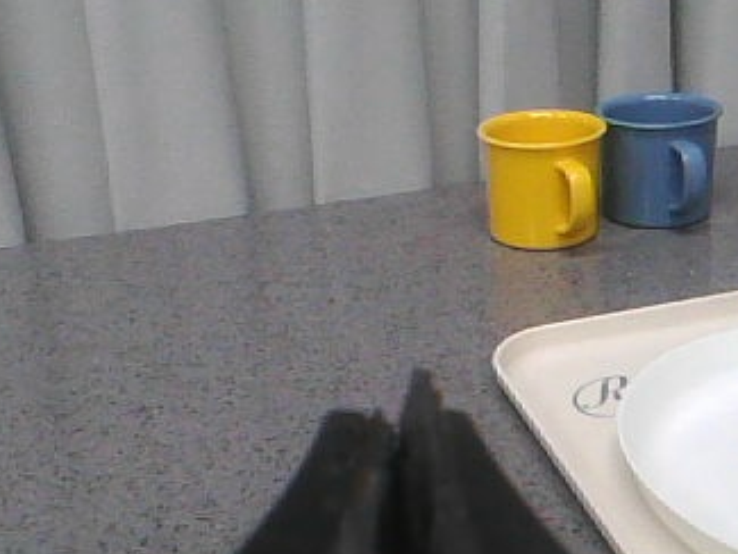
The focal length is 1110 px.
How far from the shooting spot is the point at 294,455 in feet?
1.564

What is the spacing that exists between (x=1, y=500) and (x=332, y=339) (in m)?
0.182

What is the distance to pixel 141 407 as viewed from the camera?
0.528 m

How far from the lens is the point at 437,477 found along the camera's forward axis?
0.101 meters

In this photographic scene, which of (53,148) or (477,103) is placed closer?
(53,148)

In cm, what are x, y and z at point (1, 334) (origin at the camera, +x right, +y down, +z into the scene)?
(-20.0, 3.1, 61.7)

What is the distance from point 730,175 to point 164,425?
1.453 ft

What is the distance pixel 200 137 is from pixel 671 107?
30.4cm

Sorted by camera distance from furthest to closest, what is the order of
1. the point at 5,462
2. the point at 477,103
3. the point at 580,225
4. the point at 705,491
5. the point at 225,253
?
1. the point at 477,103
2. the point at 225,253
3. the point at 580,225
4. the point at 5,462
5. the point at 705,491

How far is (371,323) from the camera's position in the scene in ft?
1.937

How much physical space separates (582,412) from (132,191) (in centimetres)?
37.5

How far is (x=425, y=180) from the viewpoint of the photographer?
0.785 meters

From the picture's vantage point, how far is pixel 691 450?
0.446m

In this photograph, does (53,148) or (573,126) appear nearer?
(573,126)

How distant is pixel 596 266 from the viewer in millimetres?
635

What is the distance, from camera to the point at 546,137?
2.242 ft

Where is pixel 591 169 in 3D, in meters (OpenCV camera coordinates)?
(0.129, -0.063, 0.641)

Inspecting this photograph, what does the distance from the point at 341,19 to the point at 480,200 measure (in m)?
0.154

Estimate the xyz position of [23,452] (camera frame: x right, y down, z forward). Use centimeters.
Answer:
(-15.1, 7.7, 49.8)

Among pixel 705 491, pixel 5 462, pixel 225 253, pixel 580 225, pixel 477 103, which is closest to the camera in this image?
pixel 705 491

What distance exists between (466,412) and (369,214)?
11.10 inches

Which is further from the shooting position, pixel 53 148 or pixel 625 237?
pixel 53 148

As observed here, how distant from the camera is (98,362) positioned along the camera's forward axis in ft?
1.886
